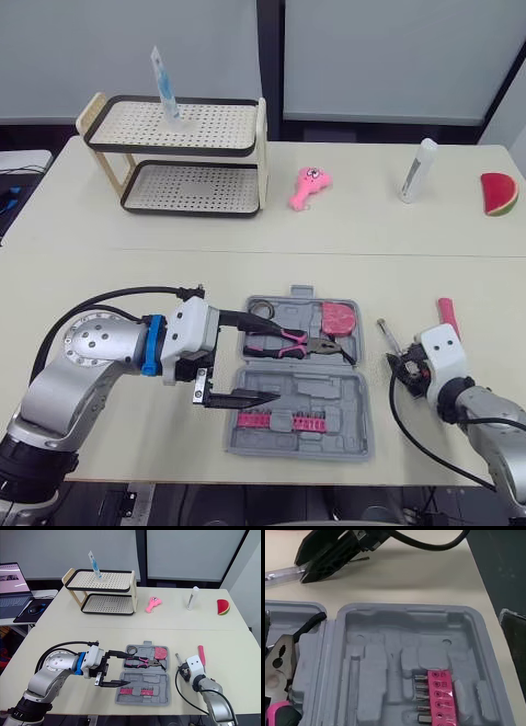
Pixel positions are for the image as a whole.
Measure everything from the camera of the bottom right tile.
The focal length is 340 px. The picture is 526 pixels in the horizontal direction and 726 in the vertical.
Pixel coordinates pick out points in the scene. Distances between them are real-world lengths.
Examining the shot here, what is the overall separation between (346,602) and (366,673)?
0.093m

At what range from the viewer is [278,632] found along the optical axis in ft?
0.897

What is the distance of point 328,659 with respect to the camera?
241 millimetres

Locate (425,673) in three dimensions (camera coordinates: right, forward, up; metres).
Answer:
(0.021, 0.247, -0.032)

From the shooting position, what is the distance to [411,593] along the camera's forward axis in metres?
0.322

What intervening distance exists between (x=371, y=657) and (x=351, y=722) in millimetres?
49

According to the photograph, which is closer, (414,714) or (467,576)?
(414,714)

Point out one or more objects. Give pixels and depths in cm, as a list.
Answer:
- matt grey plastic tool case (373, 638): 27.4 cm

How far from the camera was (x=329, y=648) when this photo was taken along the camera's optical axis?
24.7 cm

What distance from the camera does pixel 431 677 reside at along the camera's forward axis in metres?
0.240

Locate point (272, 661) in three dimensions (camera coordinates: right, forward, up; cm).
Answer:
(-8.9, 23.8, -2.4)

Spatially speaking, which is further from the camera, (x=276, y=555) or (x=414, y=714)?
(x=276, y=555)

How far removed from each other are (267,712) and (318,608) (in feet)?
0.305

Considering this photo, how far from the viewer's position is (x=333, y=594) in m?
0.315

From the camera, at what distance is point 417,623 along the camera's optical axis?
0.920 feet

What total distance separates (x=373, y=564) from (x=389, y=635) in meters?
0.102

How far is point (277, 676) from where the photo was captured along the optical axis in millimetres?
231

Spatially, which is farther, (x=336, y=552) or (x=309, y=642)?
(x=336, y=552)
